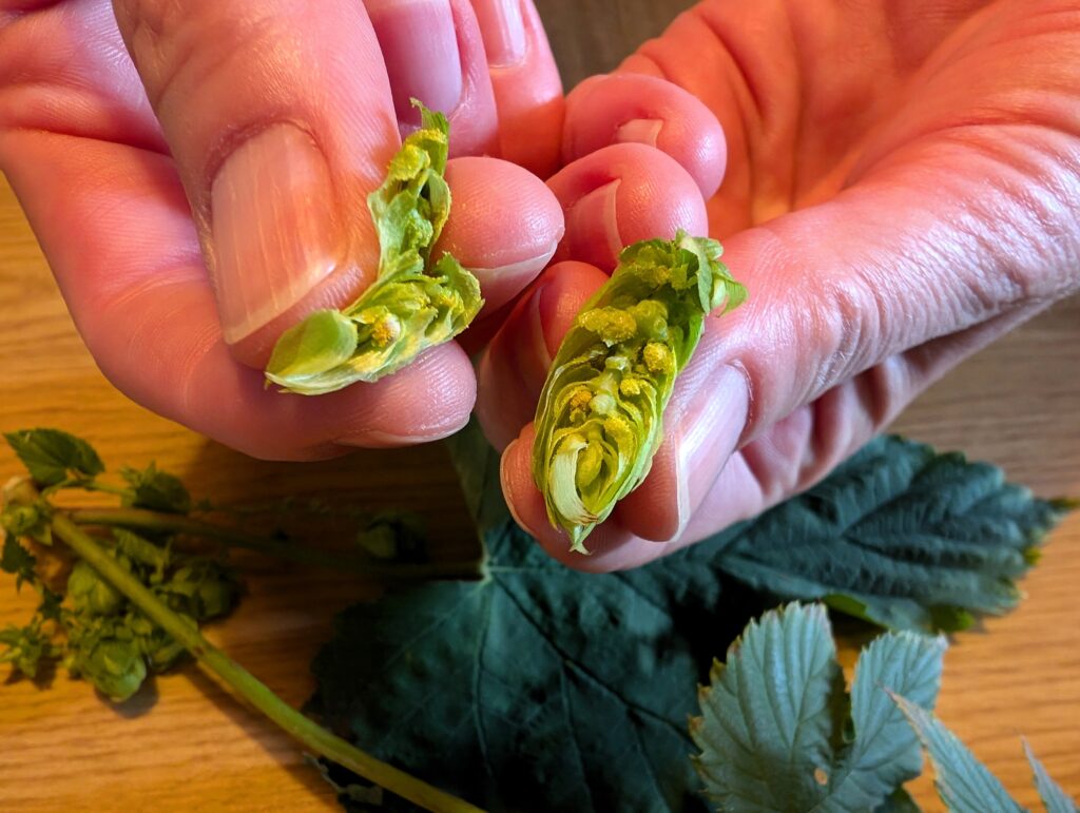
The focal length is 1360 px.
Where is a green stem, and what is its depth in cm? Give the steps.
Pixel: (253, 683)
Endpoints: (52, 525), (480, 810)
Span in the image = sqrt((480 - 52)**2 + (810 - 525)**2) = 514 px
Real span ~ 5.5 cm
Distance from the camera = focal length * real span / span in the image = 1360 * 5.5 / 514 = 14.6 cm
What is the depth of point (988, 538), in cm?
16.6
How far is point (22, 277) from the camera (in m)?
0.175
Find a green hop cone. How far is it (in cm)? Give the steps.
Pixel: (623, 376)
Endpoints: (552, 524), (690, 236)
Span in the image = sqrt((690 - 552)**2 + (524 - 236)**2) = 319 px
Real span ~ 2.6 cm
Distance from the camera = focal length * real span / span in the image = 1360 * 2.6 / 319 = 11.1 cm
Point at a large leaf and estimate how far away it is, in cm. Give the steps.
Pixel: (620, 643)
Endpoints: (333, 724), (1052, 514)
Span in the image = sqrt((1052 - 333)**2 + (724 - 514)**2) = 749 px
Real span ~ 8.5 cm
Distance from the camera = focal length * real span / span in the image = 1360 * 8.5 / 749 = 15.4 cm
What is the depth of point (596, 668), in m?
0.155
